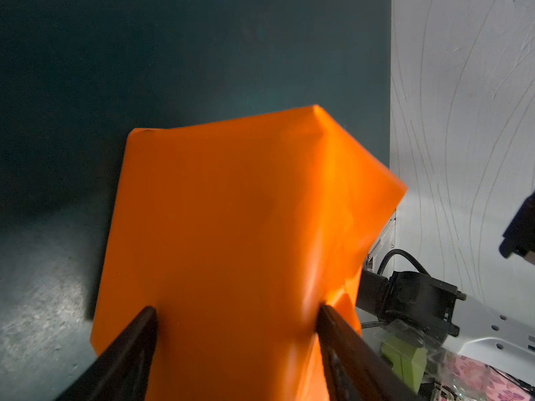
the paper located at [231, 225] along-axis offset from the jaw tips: 1.0 cm
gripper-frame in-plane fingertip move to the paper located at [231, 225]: left by 0.2 cm, up by 3.9 cm
